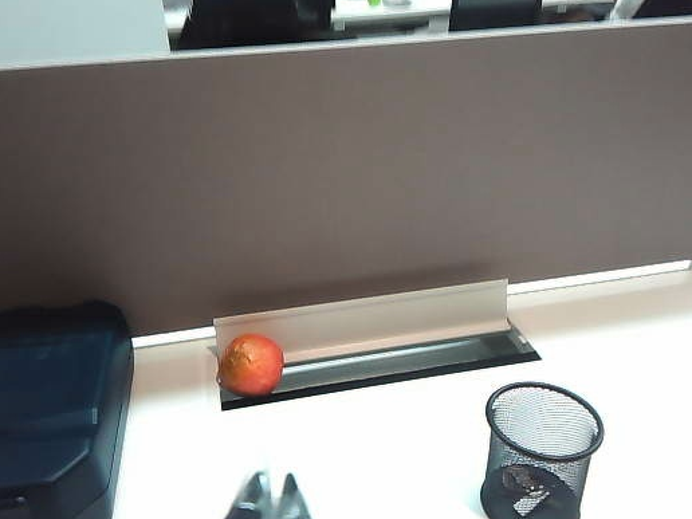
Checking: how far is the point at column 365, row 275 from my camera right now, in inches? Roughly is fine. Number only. 30
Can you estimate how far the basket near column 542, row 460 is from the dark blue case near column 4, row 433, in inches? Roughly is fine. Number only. 17
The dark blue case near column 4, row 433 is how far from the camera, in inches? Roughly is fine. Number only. 20
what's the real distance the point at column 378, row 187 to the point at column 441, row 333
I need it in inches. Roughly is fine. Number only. 8
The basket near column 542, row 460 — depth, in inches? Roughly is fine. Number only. 18
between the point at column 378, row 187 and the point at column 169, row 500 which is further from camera point at column 378, row 187
